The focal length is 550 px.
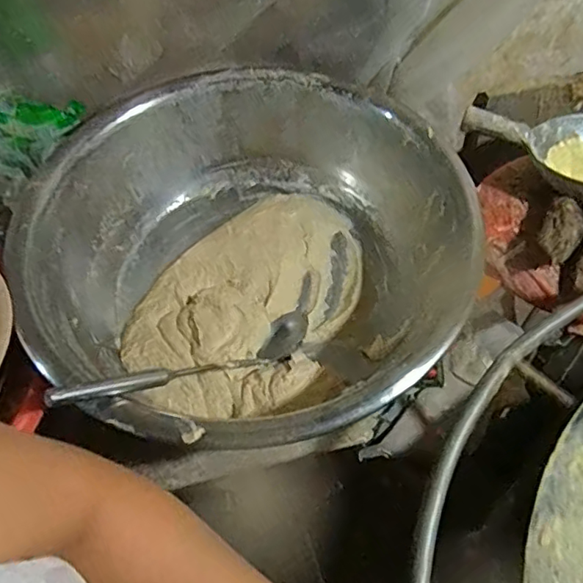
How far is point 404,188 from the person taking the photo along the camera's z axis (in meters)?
0.848

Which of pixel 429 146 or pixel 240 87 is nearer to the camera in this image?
pixel 429 146

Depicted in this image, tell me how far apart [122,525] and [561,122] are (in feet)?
2.920

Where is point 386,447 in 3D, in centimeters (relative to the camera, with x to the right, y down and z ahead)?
(12.5, 20.4, 72.1)

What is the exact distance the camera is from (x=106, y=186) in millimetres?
863

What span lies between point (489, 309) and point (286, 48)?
1.715 feet

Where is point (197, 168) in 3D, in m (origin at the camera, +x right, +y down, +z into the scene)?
(-0.161, -0.212, 0.956)

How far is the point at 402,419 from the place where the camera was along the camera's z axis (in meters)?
0.737

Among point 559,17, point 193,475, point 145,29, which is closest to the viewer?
point 193,475

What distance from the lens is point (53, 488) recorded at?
30.9cm

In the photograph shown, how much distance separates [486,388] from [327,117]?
1.709 ft

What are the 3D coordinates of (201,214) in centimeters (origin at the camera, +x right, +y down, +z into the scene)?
(-15.8, -13.6, 98.1)

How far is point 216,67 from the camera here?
885 millimetres

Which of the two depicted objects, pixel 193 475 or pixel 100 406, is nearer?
pixel 100 406

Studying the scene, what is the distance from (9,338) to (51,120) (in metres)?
0.395

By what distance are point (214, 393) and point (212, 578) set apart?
1.291 ft

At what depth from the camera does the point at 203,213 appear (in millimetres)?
984

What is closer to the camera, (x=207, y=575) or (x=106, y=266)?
(x=207, y=575)

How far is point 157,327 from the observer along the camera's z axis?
804 mm

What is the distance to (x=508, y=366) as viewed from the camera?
0.589 meters

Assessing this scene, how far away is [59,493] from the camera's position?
0.312 metres

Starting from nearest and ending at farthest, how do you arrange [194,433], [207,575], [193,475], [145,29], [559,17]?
[207,575], [194,433], [193,475], [145,29], [559,17]

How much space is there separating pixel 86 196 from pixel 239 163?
0.268m
